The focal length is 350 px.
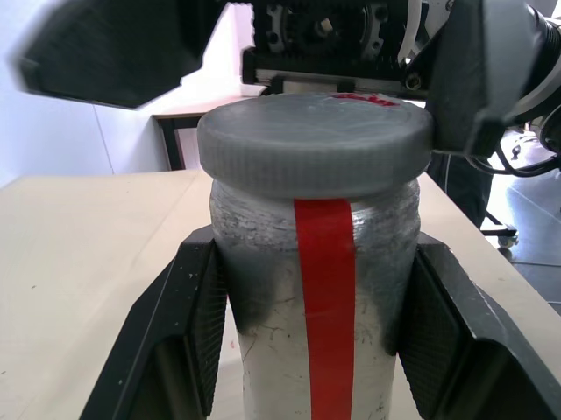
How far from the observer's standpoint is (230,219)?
6.9cm

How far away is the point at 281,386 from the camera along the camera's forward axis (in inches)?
3.12

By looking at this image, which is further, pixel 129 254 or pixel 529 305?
pixel 129 254

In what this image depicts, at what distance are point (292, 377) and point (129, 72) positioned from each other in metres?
0.08

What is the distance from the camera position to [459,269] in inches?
2.75

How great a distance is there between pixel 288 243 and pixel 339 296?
0.048 ft

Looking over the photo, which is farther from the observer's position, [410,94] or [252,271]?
[410,94]

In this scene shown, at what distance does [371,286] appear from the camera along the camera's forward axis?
67 millimetres

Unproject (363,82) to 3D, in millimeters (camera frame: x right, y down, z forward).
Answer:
(29, -45, 120)

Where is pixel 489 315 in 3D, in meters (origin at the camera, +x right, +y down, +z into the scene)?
(0.037, 0.018, 0.060)

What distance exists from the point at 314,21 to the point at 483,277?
0.33m

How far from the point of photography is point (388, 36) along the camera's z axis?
0.11 metres

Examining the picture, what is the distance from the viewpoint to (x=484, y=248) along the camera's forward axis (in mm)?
396

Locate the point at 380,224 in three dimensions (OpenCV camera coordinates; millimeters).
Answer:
(18, 2, 63)

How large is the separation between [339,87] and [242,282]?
0.08m

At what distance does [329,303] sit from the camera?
2.62 inches

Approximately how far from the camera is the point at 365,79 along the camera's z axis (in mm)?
119

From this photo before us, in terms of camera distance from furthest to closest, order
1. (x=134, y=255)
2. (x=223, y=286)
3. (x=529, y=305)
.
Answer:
(x=134, y=255) > (x=529, y=305) > (x=223, y=286)

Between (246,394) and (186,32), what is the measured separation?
10.3 centimetres

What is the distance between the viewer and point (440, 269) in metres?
0.07

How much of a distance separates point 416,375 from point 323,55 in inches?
4.03

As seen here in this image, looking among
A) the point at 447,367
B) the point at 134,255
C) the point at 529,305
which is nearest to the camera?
the point at 447,367

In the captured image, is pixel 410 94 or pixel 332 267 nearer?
pixel 332 267
